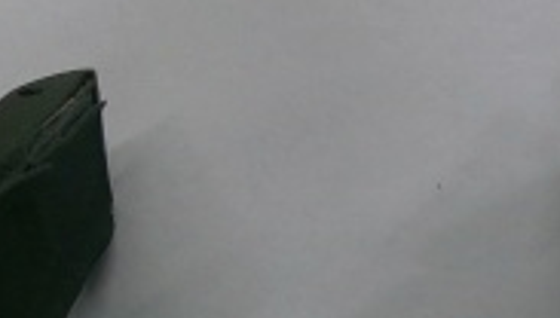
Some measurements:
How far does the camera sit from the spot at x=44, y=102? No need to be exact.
8 cm
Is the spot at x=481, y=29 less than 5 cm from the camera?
No
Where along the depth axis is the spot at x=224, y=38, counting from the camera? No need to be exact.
11 cm
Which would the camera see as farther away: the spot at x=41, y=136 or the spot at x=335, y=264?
The spot at x=335, y=264
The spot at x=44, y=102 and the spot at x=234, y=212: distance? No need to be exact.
3 cm
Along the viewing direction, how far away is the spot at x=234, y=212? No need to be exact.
10 cm
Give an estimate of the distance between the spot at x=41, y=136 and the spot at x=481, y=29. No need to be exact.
7 cm
